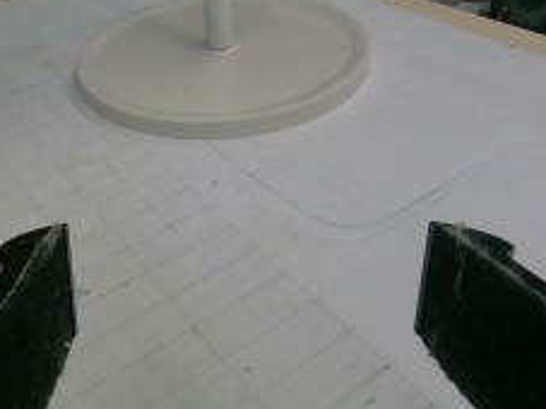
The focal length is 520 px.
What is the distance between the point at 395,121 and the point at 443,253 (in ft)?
0.778

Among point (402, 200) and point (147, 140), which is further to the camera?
point (147, 140)

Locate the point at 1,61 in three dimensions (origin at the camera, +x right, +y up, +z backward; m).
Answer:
(-0.220, 0.117, -0.402)

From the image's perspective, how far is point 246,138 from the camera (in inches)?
12.28

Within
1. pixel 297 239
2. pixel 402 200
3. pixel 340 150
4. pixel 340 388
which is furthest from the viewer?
pixel 340 150

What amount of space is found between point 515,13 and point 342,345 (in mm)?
1589

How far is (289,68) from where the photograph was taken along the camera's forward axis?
355mm

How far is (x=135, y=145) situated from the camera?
307mm

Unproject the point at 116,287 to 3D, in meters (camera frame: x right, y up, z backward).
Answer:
(-0.069, -0.037, -0.224)

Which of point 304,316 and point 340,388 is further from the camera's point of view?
point 304,316

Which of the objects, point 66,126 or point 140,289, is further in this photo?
point 66,126

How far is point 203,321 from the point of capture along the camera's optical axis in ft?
0.693

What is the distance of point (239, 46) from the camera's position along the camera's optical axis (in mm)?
380

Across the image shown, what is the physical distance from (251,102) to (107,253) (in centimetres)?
13.6

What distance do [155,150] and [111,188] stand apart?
1.58 inches

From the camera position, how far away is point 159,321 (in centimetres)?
21.0

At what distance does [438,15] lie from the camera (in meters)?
0.440

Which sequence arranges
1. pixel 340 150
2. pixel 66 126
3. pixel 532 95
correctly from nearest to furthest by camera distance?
pixel 340 150
pixel 66 126
pixel 532 95

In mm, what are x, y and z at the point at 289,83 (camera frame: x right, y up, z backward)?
(9, 76, -340)

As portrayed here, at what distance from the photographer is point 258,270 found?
0.763 feet

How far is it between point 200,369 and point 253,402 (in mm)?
24

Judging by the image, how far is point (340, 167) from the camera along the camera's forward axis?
29.1cm

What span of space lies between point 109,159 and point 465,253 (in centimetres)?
24.2
